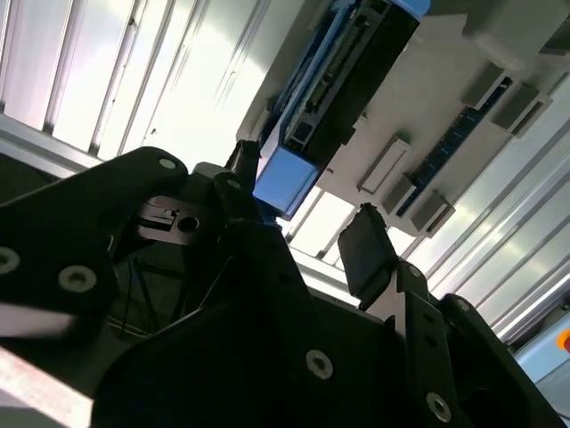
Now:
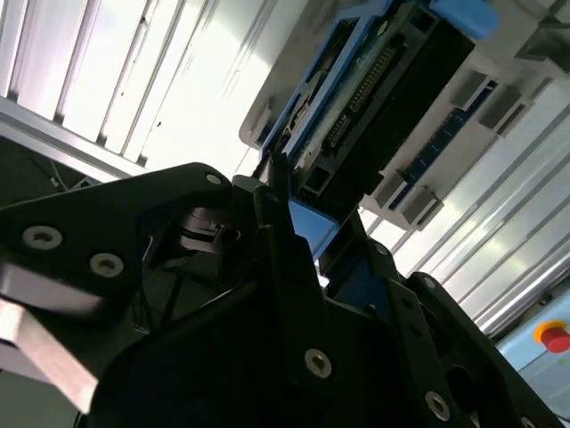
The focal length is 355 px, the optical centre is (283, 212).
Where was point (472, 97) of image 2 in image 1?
[485, 96]
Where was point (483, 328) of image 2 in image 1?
[501, 334]
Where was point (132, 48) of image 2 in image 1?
[121, 52]
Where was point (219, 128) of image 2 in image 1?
[216, 134]
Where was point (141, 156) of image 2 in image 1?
hidden
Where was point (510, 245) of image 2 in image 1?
[528, 248]
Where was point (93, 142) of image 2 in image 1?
[85, 152]
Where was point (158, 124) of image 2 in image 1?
[153, 131]
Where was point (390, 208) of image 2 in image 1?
[398, 214]
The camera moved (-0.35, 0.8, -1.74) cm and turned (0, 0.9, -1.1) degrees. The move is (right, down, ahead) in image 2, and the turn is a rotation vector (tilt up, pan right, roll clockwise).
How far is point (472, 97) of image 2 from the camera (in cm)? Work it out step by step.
Match in image 1: (485, 96)
Lens distortion: small
Corrected for the turn = (485, 96) rotated by (0, -0.9, 1.1) degrees = (480, 101)
Disparity in x = 480 - 472 = 8 px, too small to triangulate
Estimated depth: about 28.5 cm
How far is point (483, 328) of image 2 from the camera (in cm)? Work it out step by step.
Match in image 1: (501, 334)
Lens distortion: small
Corrected for the turn = (501, 334) rotated by (0, -0.9, 1.1) degrees = (491, 337)
Disparity in y = 337 - 328 = 9 px, too small to triangulate
Estimated depth: about 45.5 cm
